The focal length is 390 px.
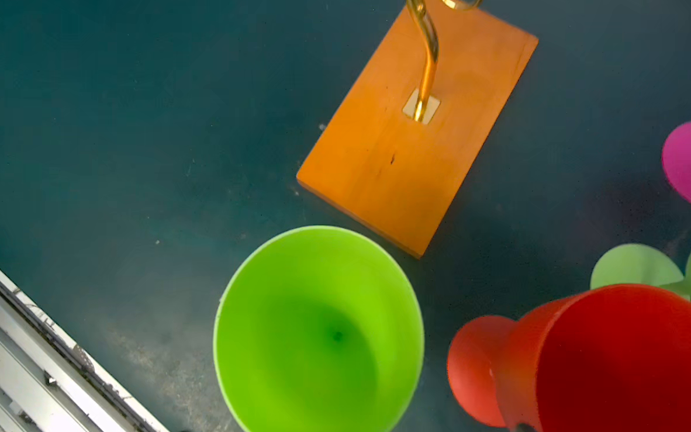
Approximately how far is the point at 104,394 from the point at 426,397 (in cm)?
25.5

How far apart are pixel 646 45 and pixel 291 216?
358 millimetres

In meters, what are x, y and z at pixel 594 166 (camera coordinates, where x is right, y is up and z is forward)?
(0.214, 0.039, 0.340)

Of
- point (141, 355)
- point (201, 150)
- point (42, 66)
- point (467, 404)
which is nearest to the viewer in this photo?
point (467, 404)

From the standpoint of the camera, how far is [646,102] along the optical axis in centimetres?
35.3

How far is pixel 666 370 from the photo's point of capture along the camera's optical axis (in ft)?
0.580

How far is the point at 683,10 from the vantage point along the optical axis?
374 millimetres

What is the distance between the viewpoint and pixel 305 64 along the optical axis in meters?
0.377

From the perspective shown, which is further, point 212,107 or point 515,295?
point 212,107

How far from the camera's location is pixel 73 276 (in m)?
0.338

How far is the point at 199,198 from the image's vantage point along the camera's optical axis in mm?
349

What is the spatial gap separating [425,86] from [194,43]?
0.234 metres

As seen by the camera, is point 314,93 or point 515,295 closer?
point 515,295

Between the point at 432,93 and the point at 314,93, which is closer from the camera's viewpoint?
the point at 432,93

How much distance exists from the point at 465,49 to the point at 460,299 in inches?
8.04

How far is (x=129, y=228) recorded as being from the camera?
0.345 metres

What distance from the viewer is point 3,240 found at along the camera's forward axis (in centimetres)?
34.9

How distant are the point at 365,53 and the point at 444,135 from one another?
0.112m

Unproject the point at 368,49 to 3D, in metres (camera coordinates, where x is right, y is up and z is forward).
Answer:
(0.022, 0.147, 0.377)

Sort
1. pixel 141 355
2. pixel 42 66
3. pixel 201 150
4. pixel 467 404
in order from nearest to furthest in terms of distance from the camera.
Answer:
pixel 467 404 < pixel 141 355 < pixel 201 150 < pixel 42 66

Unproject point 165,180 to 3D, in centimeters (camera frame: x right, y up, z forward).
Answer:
(-16.2, 3.0, 35.4)

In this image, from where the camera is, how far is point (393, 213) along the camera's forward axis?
0.318 m

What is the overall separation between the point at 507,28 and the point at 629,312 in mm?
269
